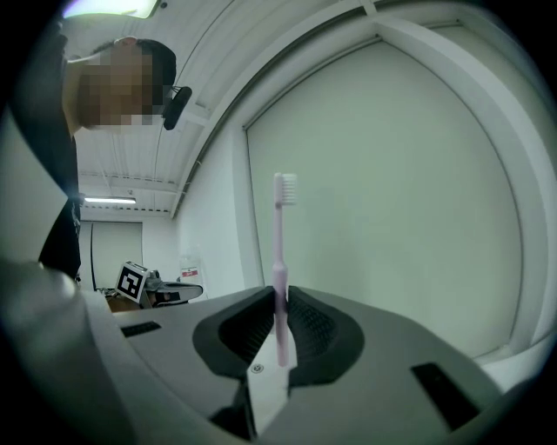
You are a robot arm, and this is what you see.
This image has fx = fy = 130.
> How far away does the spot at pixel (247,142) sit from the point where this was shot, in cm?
121.8 cm
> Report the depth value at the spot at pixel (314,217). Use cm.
70.1 cm
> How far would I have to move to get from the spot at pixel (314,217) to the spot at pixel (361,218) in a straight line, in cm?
24.2 cm
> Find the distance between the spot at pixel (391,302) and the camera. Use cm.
41.4 cm
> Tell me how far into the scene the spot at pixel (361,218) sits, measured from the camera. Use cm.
54.1 cm
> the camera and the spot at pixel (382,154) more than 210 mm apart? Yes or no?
yes
